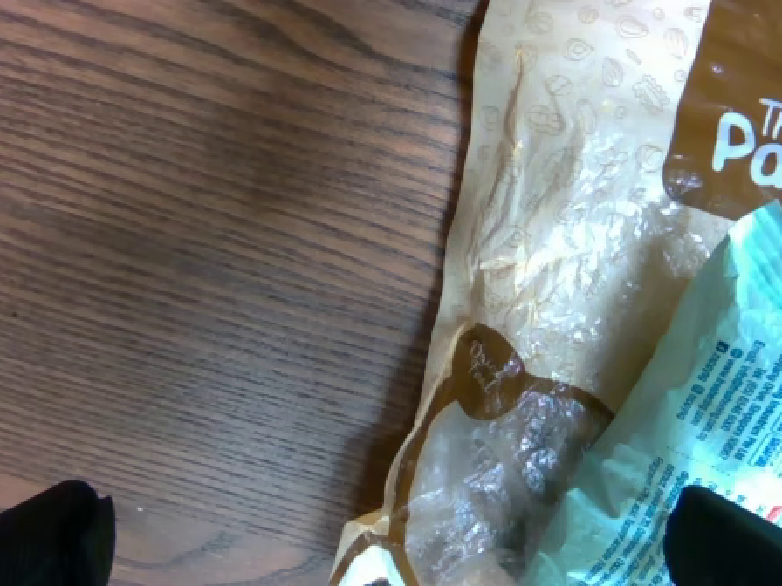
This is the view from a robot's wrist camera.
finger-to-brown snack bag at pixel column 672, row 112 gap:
10 centimeters
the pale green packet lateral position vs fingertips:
7 centimeters to the right
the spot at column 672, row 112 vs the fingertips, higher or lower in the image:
higher
